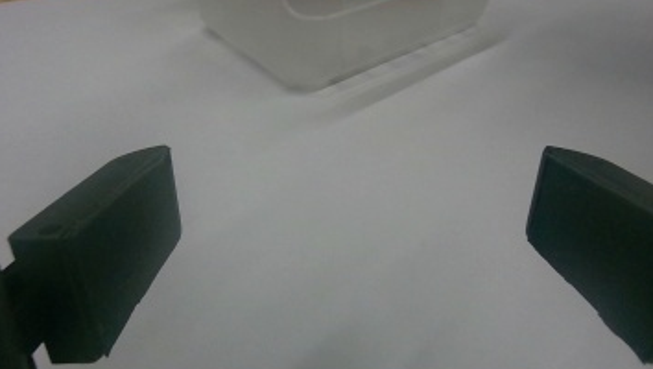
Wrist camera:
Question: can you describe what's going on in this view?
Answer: two dark gripper fingers are open on either side of a plain white surface, with nothing between them. at the top edge there's part of a pale, translucent-looking container with an angled corner, and it's cut off by the frame.

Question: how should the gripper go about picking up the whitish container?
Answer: move in so more of it is in view, then grip a wall or rim gently, since it looks like thin plastic that could flex.

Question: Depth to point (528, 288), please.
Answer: About 6.4 inches from the camera.

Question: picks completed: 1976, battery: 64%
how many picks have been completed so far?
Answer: 1976 picks have been completed.

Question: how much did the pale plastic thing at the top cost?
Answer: i can't tell its price from a photo.

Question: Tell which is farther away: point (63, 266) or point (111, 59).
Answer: That's point (111, 59).

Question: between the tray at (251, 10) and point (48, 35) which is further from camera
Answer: It would be point (48, 35).

